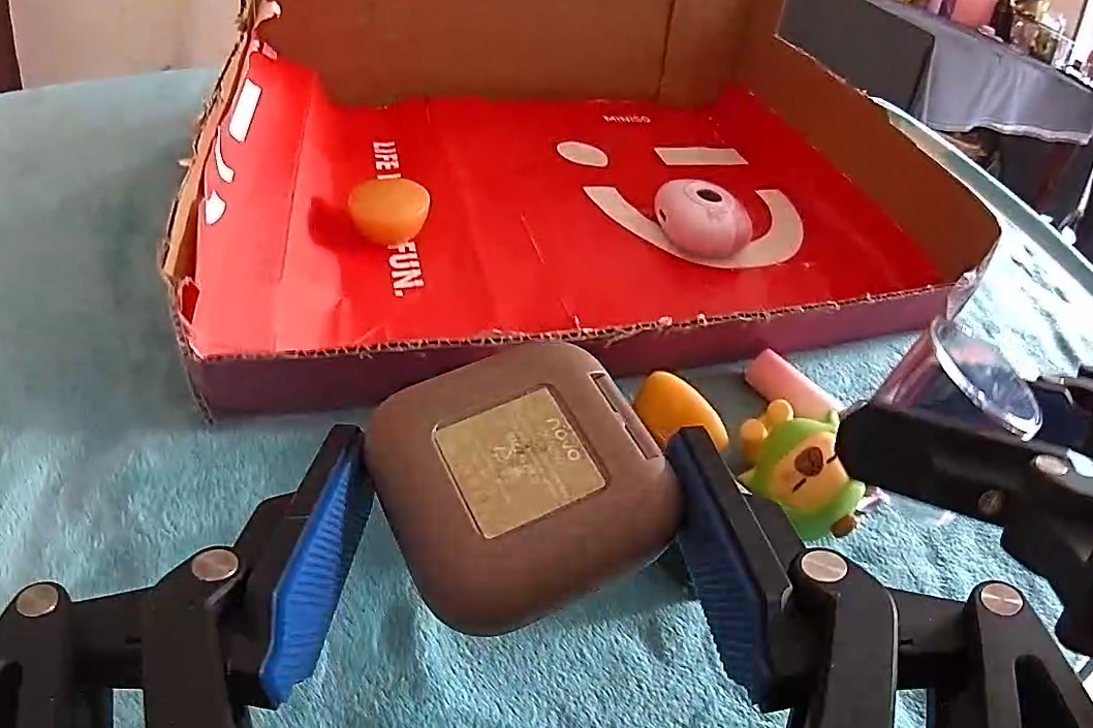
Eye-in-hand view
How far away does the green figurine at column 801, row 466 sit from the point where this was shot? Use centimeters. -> Around 18.2 cm.
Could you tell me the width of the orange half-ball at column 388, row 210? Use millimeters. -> Around 37 mm.
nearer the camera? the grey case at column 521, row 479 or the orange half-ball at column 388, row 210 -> The grey case.
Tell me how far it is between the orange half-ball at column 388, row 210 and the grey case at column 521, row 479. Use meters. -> Around 0.202 m.
